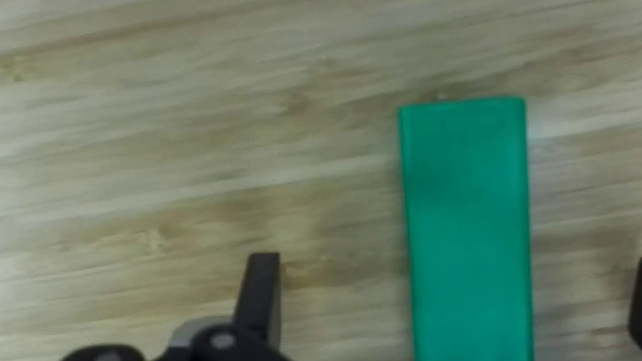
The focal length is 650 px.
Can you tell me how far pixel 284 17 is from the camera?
16.4 cm

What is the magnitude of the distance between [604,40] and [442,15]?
0.131ft

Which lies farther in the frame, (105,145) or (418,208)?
(105,145)

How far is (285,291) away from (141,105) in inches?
2.43

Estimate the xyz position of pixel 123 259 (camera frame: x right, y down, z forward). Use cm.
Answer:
(-5.3, 2.1, 17.7)

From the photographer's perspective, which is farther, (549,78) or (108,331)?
(108,331)

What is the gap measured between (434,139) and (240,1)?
0.06 metres

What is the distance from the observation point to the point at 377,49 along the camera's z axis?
0.16m

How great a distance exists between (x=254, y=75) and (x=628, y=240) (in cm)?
10.5

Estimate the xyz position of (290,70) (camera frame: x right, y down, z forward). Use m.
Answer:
(-0.008, -0.028, 0.166)

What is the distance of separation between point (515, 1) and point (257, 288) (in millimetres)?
93

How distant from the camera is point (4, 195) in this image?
177mm

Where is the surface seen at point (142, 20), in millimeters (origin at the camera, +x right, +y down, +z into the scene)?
(-45, -40, 167)

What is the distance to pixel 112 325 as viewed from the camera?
0.592ft

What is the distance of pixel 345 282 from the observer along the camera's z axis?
17.3 centimetres

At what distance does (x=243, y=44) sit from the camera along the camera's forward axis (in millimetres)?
166

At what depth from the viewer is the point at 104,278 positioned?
0.18 metres

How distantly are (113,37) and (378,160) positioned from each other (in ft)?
0.24

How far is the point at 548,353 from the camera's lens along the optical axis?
0.17 meters

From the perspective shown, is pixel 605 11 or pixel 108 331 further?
pixel 108 331

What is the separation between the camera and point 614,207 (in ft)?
0.54
